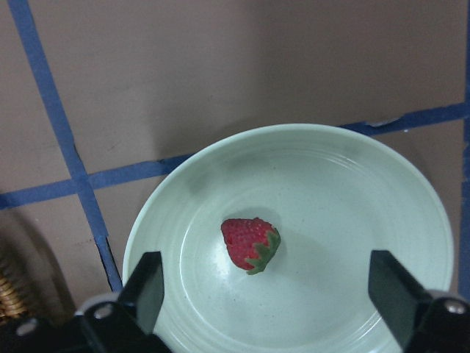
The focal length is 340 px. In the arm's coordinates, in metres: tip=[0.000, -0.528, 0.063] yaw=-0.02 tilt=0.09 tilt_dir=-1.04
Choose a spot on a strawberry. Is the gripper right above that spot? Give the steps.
Strawberry: at (252, 240)
Spot straight below the gripper: (259, 224)
Offset right in the image ~ -0.004 m
Offset up in the image ~ -0.006 m
Image right, in the arm's axes = (cos(yaw), sin(yaw)) = (cos(-0.02), sin(-0.02)) = (1.000, -0.020)
Image up, in the arm's axes = (-sin(yaw), cos(yaw)) = (0.020, 1.000)
Move = offset right * image right + offset up * image up = -0.004 * (1.000, -0.020) + (-0.006) * (0.020, 1.000) = (-0.004, -0.006) m
Target = tip + move = (0.000, -0.528) + (-0.004, -0.006) = (-0.004, -0.534) m
Distance to move = sqrt((-0.004)**2 + (-0.006)**2) = 0.007 m
Lined up (within 0.02 m)? 0.007 < 0.02, so yes
